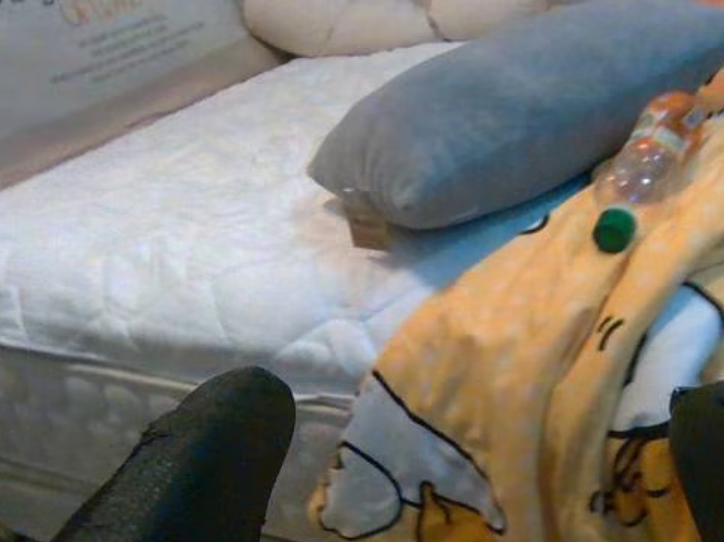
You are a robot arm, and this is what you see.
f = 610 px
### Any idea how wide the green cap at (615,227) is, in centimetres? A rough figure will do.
3 centimetres.

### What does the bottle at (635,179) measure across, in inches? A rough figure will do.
2 inches.

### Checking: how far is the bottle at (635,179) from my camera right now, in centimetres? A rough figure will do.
50 centimetres.

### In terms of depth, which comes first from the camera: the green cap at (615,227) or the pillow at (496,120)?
The green cap.

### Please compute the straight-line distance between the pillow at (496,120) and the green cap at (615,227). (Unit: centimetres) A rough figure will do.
16 centimetres.

